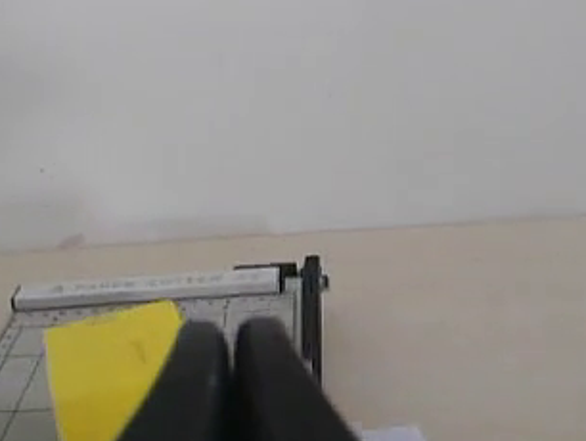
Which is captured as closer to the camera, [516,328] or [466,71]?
[516,328]

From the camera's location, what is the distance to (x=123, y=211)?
28.38 inches

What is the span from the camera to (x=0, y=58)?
0.67 m

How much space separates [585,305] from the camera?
1.958 feet

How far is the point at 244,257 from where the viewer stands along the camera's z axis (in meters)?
0.69

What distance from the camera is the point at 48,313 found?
56.7 cm

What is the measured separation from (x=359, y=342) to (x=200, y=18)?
0.813ft

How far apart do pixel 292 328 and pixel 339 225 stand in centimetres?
20.2

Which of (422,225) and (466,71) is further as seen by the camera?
(422,225)

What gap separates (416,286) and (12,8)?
1.115 feet

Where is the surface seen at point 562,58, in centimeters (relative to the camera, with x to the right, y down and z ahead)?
(18.4, -11.2, 65.5)

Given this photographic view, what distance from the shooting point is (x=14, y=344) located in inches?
21.21

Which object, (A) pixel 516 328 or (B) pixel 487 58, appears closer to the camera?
(A) pixel 516 328

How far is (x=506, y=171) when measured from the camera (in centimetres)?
69.5

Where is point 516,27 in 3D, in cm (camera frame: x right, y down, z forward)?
(15.2, -13.2, 64.6)

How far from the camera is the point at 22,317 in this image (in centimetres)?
56.5

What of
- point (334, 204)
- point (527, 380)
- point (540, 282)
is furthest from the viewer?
point (334, 204)

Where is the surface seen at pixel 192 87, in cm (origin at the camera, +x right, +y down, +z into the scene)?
(-7.2, -9.6, 67.2)

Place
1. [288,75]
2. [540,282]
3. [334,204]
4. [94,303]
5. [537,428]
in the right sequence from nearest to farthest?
[537,428]
[94,303]
[540,282]
[288,75]
[334,204]

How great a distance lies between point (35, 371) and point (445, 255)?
296 millimetres

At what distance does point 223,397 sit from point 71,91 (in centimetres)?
61.0

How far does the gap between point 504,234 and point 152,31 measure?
0.953 feet

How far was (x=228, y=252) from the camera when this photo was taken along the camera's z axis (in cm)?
70.5
